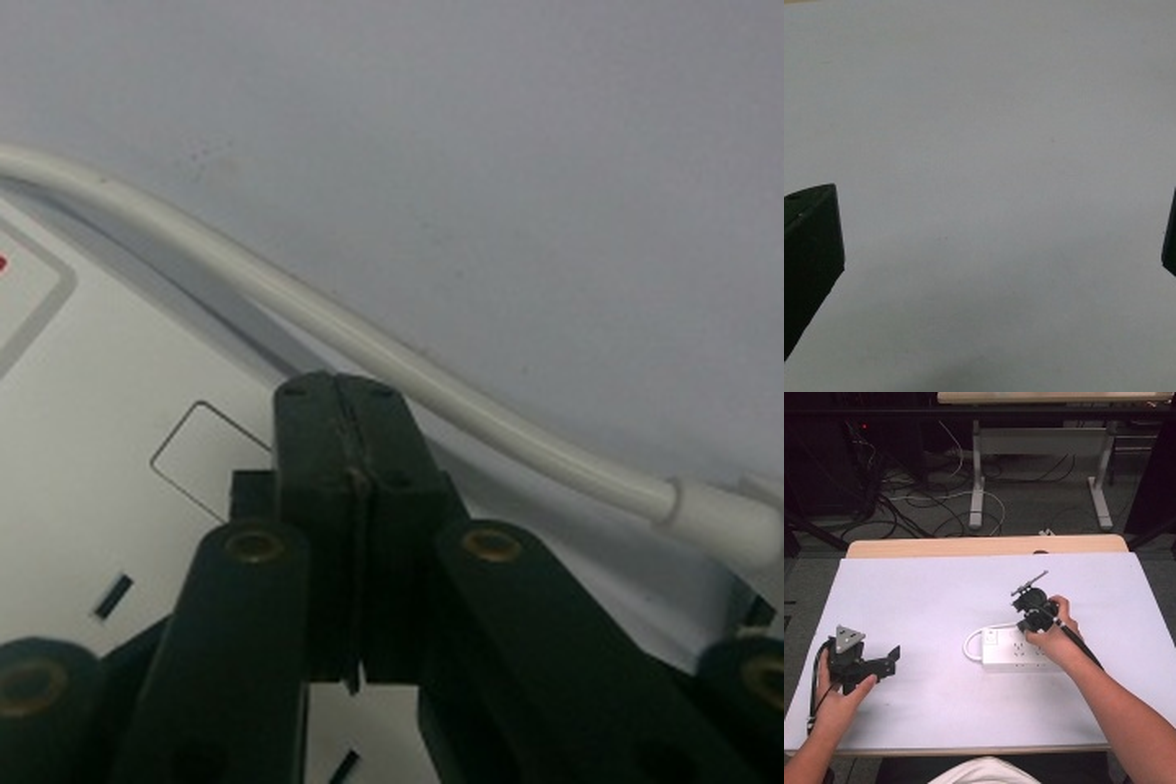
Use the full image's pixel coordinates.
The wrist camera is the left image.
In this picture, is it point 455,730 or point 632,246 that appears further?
point 632,246

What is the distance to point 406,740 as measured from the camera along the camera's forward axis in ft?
0.325

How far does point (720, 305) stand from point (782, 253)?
1.8cm

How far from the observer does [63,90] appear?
144mm

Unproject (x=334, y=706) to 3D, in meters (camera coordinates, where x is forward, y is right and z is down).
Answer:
(0.099, -0.008, 0.044)

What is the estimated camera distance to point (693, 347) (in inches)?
6.06

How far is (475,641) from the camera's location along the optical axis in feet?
0.210

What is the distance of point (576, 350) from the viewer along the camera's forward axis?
15.0 centimetres

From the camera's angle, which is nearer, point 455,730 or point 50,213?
point 455,730

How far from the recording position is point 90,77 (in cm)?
14.6

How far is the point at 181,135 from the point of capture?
0.146 metres

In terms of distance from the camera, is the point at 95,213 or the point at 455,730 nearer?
the point at 455,730

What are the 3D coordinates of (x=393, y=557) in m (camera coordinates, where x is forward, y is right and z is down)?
(0.078, 0.000, 0.018)

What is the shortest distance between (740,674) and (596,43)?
144mm

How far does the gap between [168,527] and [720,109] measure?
14.6cm

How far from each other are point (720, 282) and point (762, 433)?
31mm

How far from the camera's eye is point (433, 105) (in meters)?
0.156

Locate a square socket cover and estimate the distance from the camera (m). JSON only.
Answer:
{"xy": [211, 449], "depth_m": 0.109}

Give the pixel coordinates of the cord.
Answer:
[233, 246]
